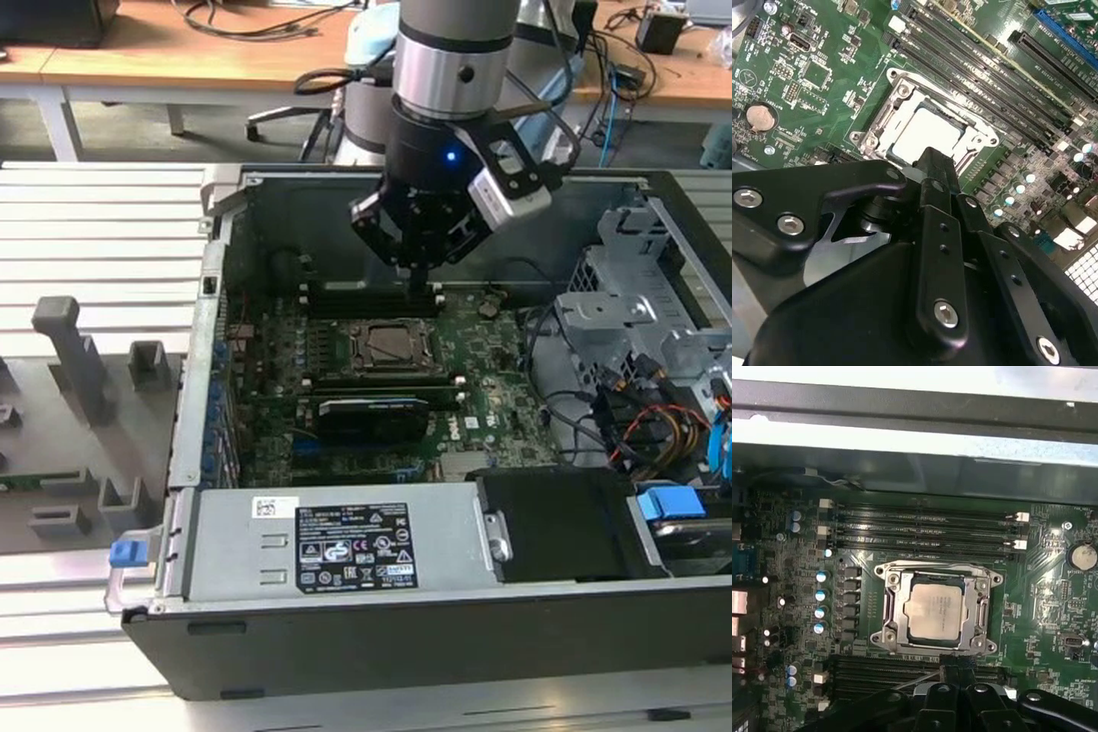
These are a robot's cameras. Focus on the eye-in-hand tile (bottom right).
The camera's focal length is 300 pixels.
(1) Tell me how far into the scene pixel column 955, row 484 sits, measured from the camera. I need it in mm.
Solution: 196
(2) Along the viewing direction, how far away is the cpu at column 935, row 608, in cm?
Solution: 23.8
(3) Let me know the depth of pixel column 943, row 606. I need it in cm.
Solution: 23.7
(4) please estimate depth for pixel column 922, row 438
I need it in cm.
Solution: 9.3
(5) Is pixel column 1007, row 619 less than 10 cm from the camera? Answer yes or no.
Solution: no
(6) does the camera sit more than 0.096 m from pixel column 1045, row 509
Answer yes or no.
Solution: yes
